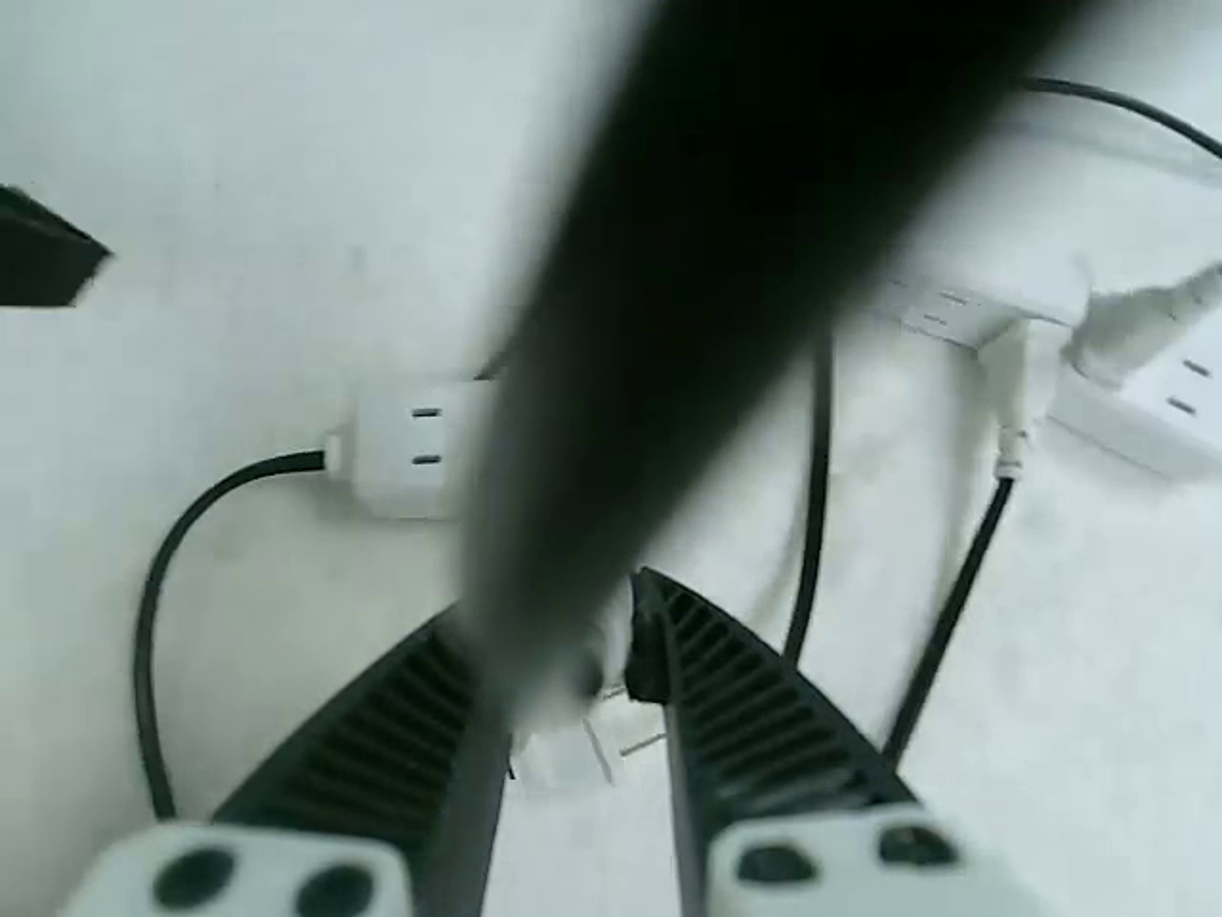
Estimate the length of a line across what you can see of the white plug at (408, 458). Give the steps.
Real size ≈ 3.2 cm
Edges: (408, 390), (408, 518)
Size in the image = 518 - 390 = 128 px
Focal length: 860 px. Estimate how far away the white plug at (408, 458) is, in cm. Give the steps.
Depth = focal length * real size / size in the image = 860 * 3.2 / 128 = 21.5 cm
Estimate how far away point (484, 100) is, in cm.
24.6
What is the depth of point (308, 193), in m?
0.234
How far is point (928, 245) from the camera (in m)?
0.217
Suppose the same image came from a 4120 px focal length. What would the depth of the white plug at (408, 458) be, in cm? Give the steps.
Depth = focal length * real size / size in the image = 4120 * 3.2 / 128 = 103.0 cm
